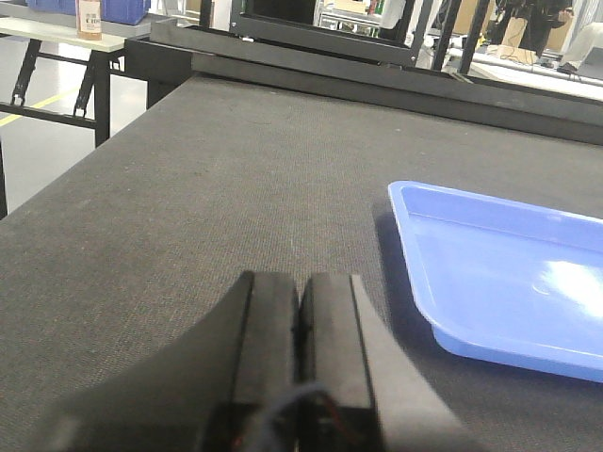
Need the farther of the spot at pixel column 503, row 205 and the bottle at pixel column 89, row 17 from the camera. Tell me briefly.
Probably the bottle at pixel column 89, row 17.
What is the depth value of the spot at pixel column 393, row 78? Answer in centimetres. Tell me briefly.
95.2 cm.
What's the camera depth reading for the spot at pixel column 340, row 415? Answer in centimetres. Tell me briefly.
I'd estimate 7.1 cm.
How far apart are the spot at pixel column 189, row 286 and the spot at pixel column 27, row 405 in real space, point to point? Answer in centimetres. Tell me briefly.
Somewhere around 12.7 cm.
